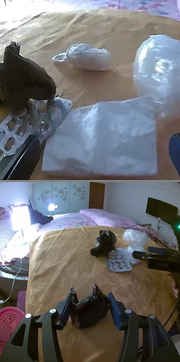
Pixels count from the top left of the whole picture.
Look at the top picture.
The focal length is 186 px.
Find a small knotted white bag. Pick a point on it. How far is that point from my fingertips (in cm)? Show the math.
Where the fingertips would meet: at (106, 140), depth ≈ 12.9 cm
Small knotted white bag: at (85, 56), depth ≈ 19.2 cm
Forward = object depth − fingertip depth = 19.2 − 12.9 = 6.3 cm
Right of the fingertips ≈ -2.1 cm
Down from the fingertips ≈ -7.0 cm
Total distance = √(forward² + right² + down²) = √(6.3² + (-2.1)² + (-7.0)²) = 9.6 cm
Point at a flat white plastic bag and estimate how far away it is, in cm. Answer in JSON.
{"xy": [106, 141], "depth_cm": 12.9}
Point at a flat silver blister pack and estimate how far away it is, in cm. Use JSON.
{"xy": [22, 129], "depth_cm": 15.1}
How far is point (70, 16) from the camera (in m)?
0.332
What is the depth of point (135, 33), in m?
0.285
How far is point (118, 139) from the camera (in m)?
0.128
